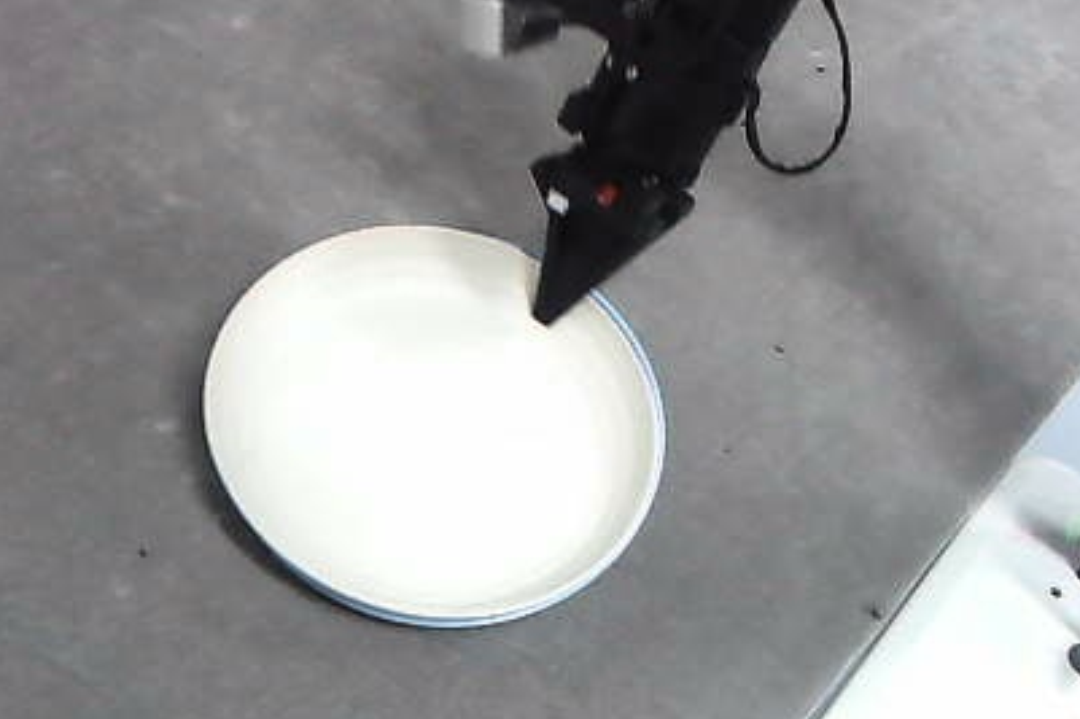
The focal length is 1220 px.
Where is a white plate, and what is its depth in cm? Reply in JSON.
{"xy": [445, 459], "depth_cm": 56.8}
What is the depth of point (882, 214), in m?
0.733
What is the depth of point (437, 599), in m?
0.521
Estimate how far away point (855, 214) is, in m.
0.728
